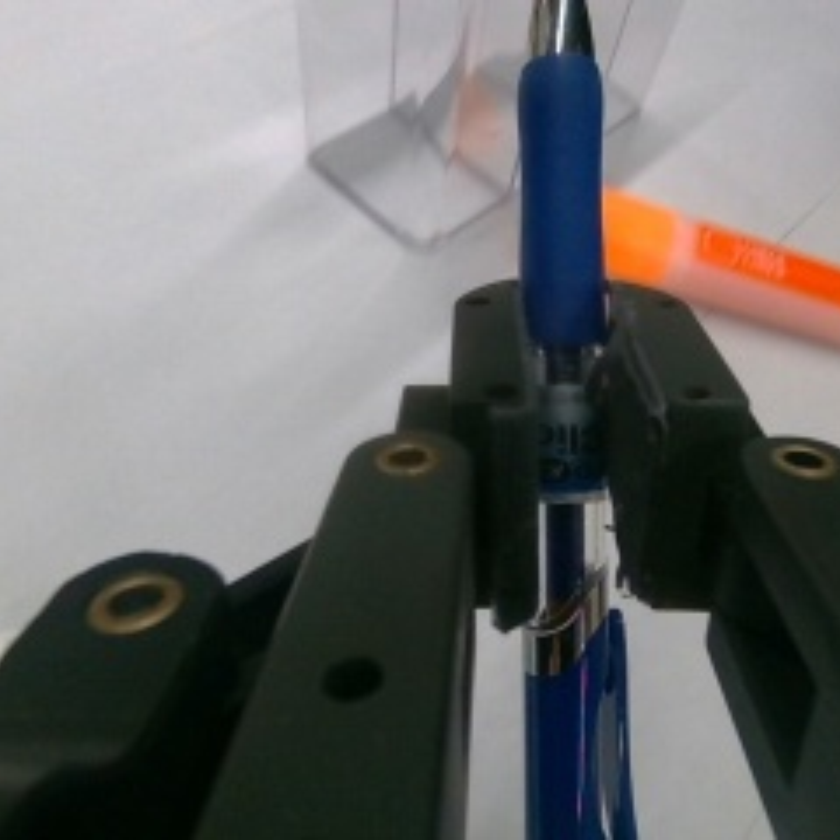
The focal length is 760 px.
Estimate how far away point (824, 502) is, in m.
0.071
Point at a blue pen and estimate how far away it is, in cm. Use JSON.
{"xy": [561, 225], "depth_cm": 9.6}
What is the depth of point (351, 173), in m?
0.241
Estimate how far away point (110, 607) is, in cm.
6.1
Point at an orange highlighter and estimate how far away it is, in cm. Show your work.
Pixel: (740, 271)
Endpoints: (730, 318), (757, 238)
Size in pixels = √((757 - 730)² + (318 - 238)²) = 84 px
True size ≈ 2.7 cm
Distance from the camera = focal length × true size / size in pixels = 760 × 2.7 / 84 = 24.4 cm
